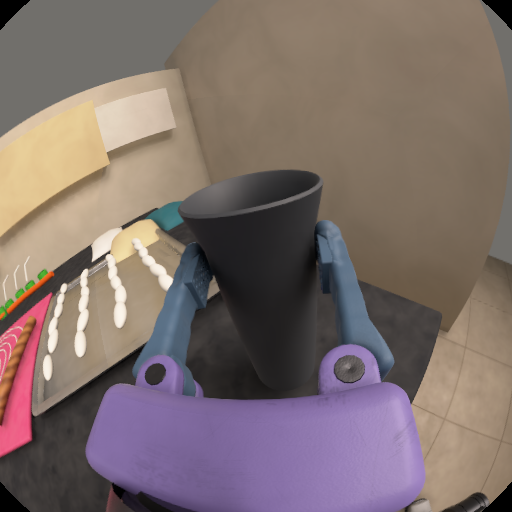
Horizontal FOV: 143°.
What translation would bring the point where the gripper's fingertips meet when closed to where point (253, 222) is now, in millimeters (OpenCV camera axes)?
(-4, -11, -49)

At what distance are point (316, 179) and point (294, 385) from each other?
211 mm

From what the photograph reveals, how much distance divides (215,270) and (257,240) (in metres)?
0.042

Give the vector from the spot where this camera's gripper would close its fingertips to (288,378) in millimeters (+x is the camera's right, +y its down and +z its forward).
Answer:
(31, 130, 49)

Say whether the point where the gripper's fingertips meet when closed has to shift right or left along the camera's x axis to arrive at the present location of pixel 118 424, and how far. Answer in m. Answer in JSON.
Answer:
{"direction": "left", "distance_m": 0.039}

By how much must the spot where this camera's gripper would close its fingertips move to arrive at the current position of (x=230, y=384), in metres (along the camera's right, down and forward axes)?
(-0.039, 0.189, 0.120)

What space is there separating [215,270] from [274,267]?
3.8 cm

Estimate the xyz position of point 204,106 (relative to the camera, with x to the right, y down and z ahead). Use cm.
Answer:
(-42.9, -124.4, 136.1)

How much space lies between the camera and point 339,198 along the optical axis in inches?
39.76

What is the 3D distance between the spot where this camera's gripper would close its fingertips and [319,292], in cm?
27.4

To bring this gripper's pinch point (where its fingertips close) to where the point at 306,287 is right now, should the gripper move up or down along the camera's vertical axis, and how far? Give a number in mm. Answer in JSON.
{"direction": "down", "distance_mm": 23}

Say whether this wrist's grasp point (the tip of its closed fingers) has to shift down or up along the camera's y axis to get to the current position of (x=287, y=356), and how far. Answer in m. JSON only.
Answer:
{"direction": "down", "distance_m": 0.088}

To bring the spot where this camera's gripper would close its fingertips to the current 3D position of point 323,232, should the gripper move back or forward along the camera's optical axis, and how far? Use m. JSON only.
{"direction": "back", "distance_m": 0.022}

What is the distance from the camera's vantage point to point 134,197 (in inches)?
58.52

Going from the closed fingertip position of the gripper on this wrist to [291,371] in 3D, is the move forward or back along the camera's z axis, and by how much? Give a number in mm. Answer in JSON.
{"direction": "forward", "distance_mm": 41}

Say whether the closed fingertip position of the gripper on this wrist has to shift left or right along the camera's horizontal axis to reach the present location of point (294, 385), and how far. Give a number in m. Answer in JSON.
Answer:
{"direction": "right", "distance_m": 0.041}

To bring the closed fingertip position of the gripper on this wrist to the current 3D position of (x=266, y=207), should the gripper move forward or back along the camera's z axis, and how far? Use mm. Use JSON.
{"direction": "back", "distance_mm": 52}

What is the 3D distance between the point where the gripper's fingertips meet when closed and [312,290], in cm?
4.5

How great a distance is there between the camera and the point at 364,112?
0.650 m

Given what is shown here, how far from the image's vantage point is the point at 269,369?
176mm
